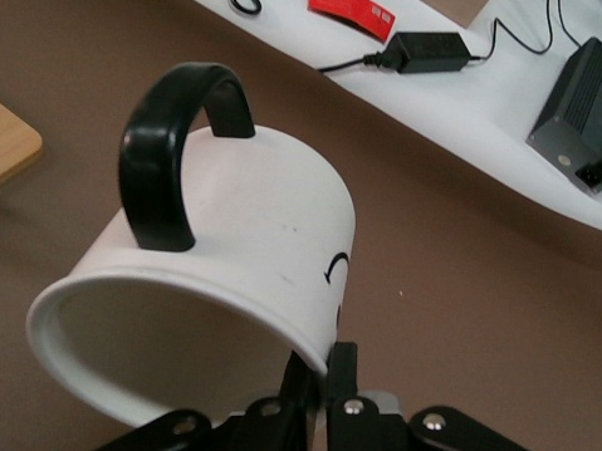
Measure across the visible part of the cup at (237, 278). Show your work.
True span ≈ 7.3 cm
Opposite edges: (116, 214), (335, 330)
Span in pixels = √((335 - 116)² + (330 - 214)²) = 248 px
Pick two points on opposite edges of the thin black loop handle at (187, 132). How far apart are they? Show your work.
True span ≈ 5.3 cm
Opposite edges: (133, 233), (224, 66)
Span in pixels = √((224 - 133)² + (233 - 66)²) = 190 px
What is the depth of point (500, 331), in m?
0.479
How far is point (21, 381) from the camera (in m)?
0.306
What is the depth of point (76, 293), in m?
0.129
